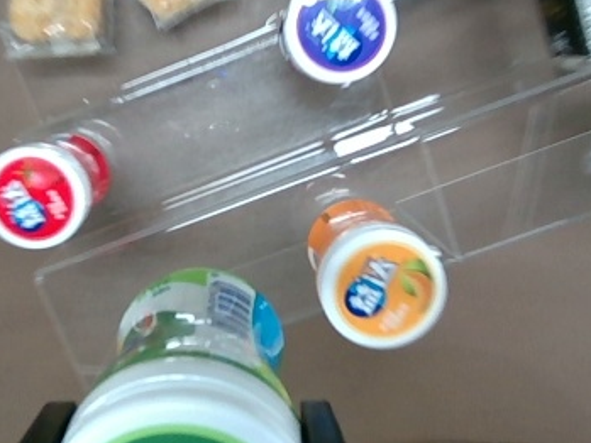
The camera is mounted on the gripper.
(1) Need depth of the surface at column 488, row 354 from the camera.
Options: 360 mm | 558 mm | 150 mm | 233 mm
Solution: 558 mm
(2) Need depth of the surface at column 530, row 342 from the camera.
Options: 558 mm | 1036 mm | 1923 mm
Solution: 558 mm
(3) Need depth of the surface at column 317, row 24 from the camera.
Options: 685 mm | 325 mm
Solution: 325 mm
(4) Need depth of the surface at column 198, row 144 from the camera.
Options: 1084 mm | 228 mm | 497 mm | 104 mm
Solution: 497 mm
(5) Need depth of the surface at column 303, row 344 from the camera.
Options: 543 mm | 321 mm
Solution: 543 mm
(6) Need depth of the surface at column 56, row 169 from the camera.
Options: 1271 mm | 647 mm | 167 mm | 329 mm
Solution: 329 mm
